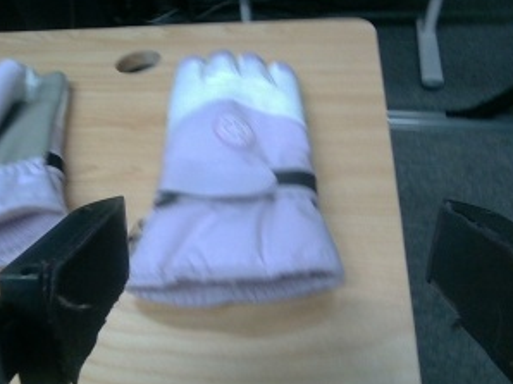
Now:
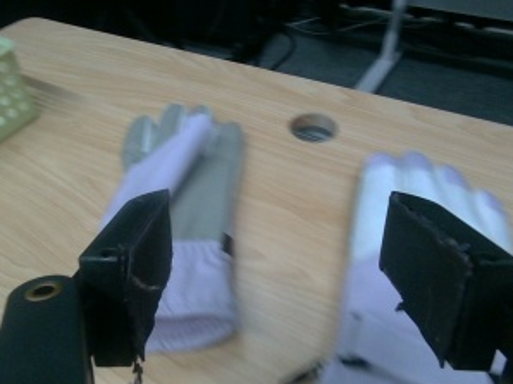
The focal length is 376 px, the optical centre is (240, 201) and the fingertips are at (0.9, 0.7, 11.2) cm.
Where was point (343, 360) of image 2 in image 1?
[158, 202]
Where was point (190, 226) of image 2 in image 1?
[11, 154]
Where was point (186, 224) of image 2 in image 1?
[8, 154]
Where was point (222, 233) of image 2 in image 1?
[46, 151]
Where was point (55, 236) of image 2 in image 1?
out of view
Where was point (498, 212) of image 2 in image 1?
[288, 73]
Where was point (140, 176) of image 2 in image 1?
out of view
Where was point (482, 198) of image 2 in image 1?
[274, 66]
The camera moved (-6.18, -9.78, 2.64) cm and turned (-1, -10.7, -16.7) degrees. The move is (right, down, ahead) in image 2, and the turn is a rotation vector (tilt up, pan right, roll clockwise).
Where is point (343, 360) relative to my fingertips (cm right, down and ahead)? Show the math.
Match in image 1: (158, 202)
Lens distortion: small
Corrected for the turn = (158, 202) rotated by (1, 10.7, 16.7) degrees = (233, 183)
Disparity in y = 183 - 360 = -177 px
Pixels from centre = 183 - 201 = -18 px
Depth = (focal length × move down - pixels from centre × move ahead) / disparity = (376 × (-9.78) - (-18) × 2.64) / (-177) = (-3677.28 - (-47.52)) / (-177) = -3629.76 / (-177) = 20.5 cm
Right of the camera ≈ 5.7 cm
Down from the camera ≈ 8.8 cm
From the fingertips = (right, down, depth) - fingertips = (5.7, 8.8, 20.5) - (0.9, 0.7, 11.2) = (4.8, 8.1, 9.3) cm
Between the fingers? no
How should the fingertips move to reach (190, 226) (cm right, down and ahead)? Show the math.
Match in image 1: (11, 154)
Lens distortion: small
Corrected for the turn = (11, 154) rotated by (1, 10.7, 16.7) degrees = (118, 102)
Disparity in y = 102 - 226 = -124 px
Pixels from centre = 102 - 201 = -99 px
Depth = (focal length × move down - pixels from centre × move ahead) / disparity = (376 × (-9.78) - (-99) × 2.64) / (-124) = (-3677.28 - (-261.36)) / (-124) = -3415.92 / (-124) = 27.5 cm
Right of the camera = (x - centre x) × depth / focal length = (190 - 240) × 27.5 / 376 = -3.7 cm
Down from the camera = (y - centre y) × depth / focal length = (226 - 201) × 27.5 / 376 = 1.8 cm
From the fingertips = (right, down, depth) - fingertips = (-3.7, 1.8, 27.5) - (0.9, 0.7, 11.2) = (-4.6, 1.1, 16.3) cm
Between the fingers? no
